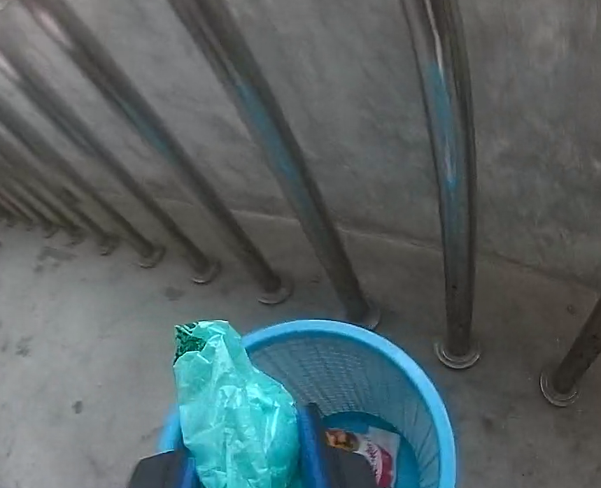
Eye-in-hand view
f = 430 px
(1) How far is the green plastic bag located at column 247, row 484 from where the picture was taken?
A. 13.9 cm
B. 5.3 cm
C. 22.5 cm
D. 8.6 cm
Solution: D. 8.6 cm
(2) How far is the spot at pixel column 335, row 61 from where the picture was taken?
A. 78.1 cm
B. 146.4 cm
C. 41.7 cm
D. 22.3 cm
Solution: C. 41.7 cm
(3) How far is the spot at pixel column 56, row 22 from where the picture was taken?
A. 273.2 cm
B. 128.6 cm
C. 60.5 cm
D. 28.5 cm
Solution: D. 28.5 cm
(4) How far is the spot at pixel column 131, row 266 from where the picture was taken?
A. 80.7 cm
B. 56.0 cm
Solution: A. 80.7 cm
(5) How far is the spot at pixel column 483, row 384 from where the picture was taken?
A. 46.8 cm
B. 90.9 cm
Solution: A. 46.8 cm
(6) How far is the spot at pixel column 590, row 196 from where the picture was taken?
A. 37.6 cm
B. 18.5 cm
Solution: A. 37.6 cm
